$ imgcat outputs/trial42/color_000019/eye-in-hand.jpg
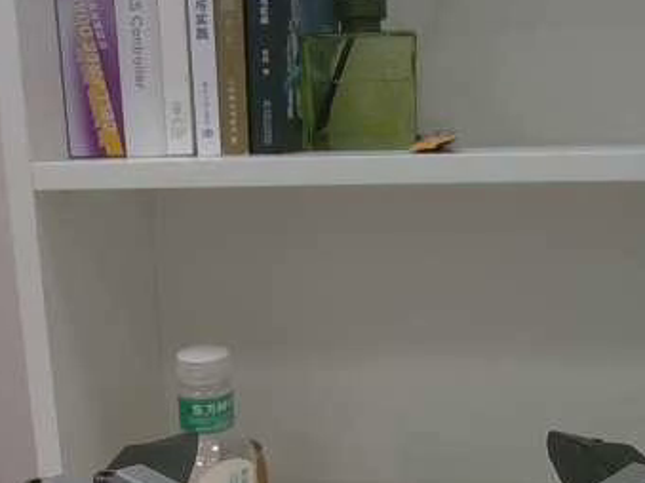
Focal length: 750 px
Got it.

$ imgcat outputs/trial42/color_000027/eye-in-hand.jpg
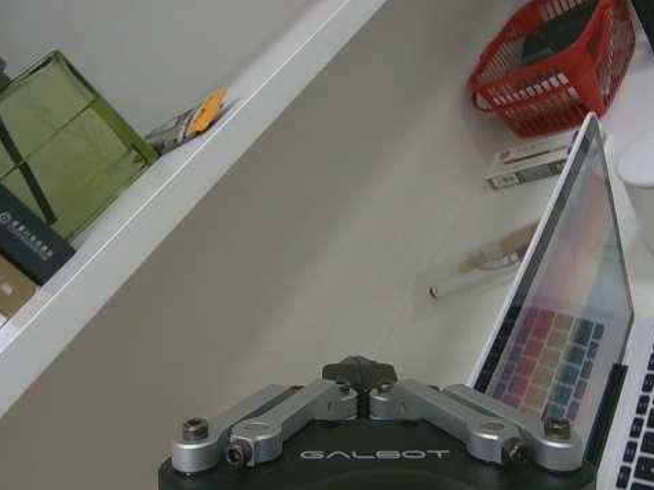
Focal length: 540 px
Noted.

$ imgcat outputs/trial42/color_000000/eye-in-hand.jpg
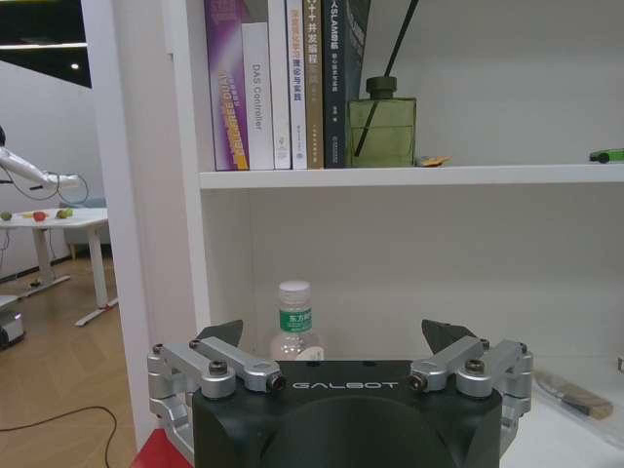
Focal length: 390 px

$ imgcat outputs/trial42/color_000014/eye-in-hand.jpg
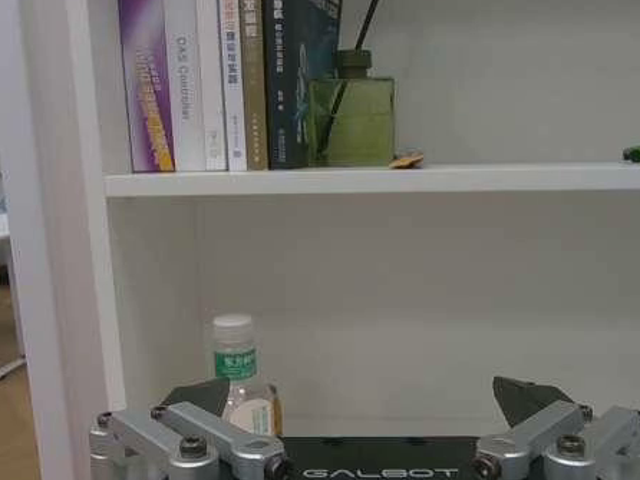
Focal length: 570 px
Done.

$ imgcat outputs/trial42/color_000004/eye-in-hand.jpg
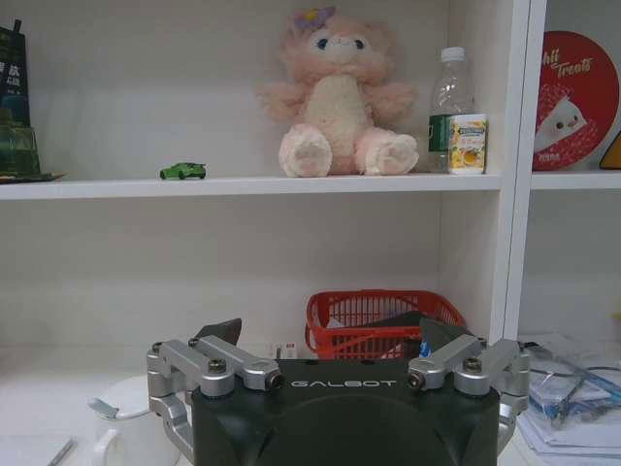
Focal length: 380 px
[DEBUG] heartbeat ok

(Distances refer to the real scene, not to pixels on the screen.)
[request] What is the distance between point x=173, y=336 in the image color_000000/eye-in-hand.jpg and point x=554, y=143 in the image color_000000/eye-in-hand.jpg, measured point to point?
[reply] 29.5in
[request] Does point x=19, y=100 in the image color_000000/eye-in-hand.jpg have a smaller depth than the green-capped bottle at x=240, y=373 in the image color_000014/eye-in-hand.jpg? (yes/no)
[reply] No
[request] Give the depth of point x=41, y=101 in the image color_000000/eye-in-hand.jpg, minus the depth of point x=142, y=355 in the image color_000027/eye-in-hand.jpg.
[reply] 143.3in
